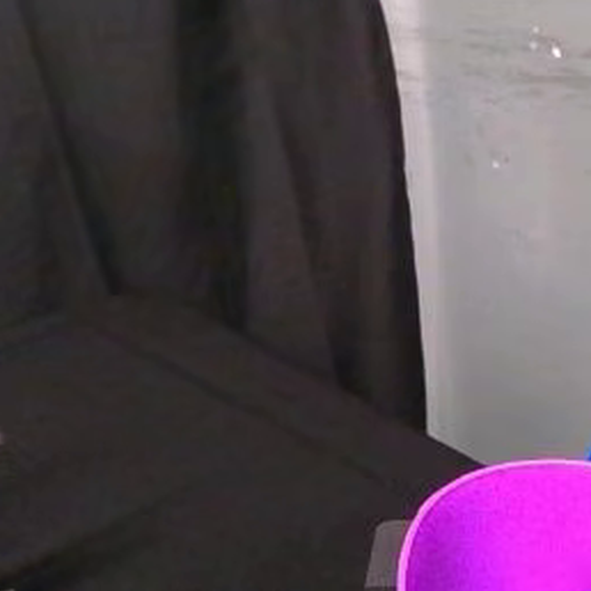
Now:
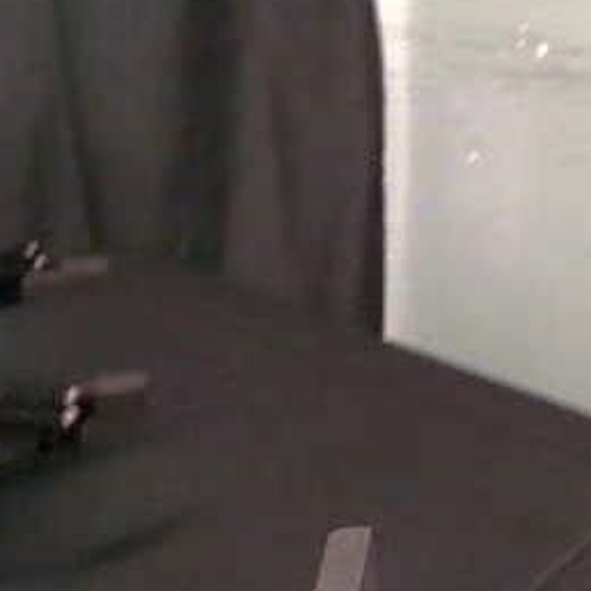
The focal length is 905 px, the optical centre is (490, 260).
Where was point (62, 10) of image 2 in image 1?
[47, 60]
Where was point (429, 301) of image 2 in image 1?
[466, 318]
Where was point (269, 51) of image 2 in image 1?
[272, 72]
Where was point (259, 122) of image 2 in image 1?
[270, 146]
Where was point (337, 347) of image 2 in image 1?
[325, 422]
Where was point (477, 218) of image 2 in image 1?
[505, 230]
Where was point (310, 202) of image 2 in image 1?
[331, 222]
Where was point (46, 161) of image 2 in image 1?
[51, 213]
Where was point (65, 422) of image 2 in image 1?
out of view
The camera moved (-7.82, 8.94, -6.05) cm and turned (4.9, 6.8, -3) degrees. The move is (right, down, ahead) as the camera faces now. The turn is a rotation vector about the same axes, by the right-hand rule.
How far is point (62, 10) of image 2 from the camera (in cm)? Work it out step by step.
Match in image 1: (47, 60)
Lens distortion: small
With the camera's turn undone = (47, 60) rotated by (-4.9, -6.8, 3) degrees = (-76, 102)
Disparity in x = -76 − 62 = -138 px
Pixels from centre = -76 − 490 = -566 px
Depth = (focal length × move right − pixels from centre × move ahead) ÷ disparity = (905 × (-7.82) − (-566) × (-6.05)) ÷ (-138) = (-7077.1 − 3424.3) ÷ (-138) = -10501.4 ÷ (-138) = 76.1 cm
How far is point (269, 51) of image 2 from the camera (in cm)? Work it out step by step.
Match in image 1: (272, 72)
Lens distortion: small
With the camera's turn undone = (272, 72) rotated by (-4.9, -6.8, 3) degrees = (167, 132)
Disparity in x = 167 − 269 = -102 px
Pixels from centre = 167 − 490 = -323 px
Depth = (focal length × move right − pixels from centre × move ahead) ÷ disparity = (905 × (-7.82) − (-323) × (-6.05)) ÷ (-102) = (-7077.1 − 1954.15) ÷ (-102) = -9031.25 ÷ (-102) = 88.5 cm
